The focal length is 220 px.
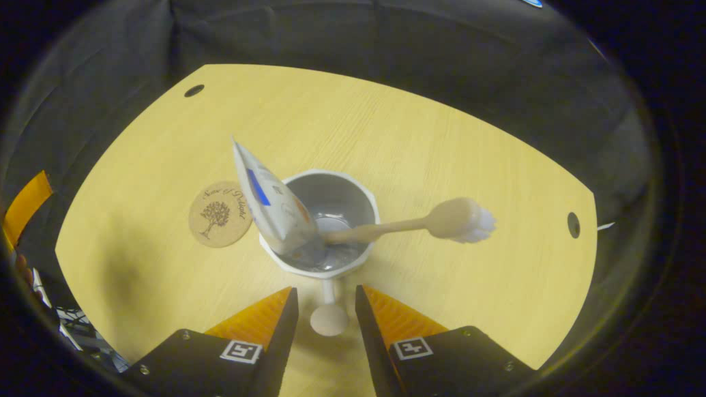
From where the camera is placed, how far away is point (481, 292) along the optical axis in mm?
209

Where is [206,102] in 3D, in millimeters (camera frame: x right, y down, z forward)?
(-301, -244, 367)

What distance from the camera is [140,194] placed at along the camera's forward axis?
24.3cm

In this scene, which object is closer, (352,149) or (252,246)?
(252,246)

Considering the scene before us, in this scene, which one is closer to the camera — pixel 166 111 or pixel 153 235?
pixel 153 235

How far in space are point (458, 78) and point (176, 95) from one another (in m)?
0.689

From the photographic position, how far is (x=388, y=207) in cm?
26.2

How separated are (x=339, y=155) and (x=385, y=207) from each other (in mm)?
102

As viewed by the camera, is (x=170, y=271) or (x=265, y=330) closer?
(x=265, y=330)

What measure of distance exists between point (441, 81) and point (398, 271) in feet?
1.540

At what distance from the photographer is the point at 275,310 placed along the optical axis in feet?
0.349

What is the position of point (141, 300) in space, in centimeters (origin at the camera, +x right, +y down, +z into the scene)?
(-26.9, 14.9, 16.0)

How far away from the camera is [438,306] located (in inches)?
7.95

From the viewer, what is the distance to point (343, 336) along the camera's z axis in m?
0.179

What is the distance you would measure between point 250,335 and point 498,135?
46.9cm

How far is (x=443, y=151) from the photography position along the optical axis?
1.024ft

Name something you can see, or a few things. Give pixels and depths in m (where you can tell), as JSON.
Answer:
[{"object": "white cup", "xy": [325, 224]}, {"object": "toothpaste tube", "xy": [273, 207]}, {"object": "round coaster", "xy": [220, 213], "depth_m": 0.236}, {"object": "pale wood desk", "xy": [434, 149], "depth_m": 0.313}, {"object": "toothbrush", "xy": [420, 224]}]

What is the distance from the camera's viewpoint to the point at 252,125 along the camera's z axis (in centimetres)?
32.4
